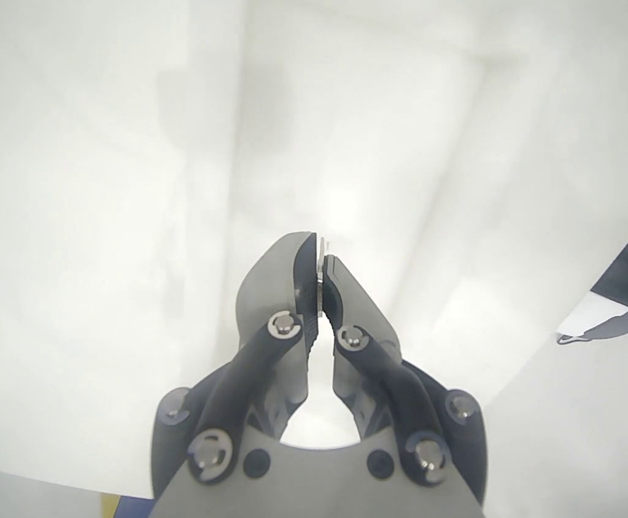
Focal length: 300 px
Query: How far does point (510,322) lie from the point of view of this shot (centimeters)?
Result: About 25.9 cm from the camera.
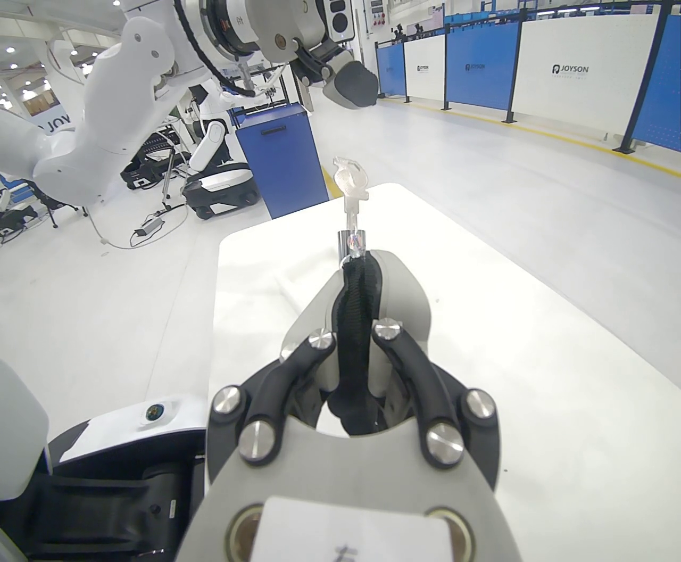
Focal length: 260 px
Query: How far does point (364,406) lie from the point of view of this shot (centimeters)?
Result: About 11.6 cm from the camera.
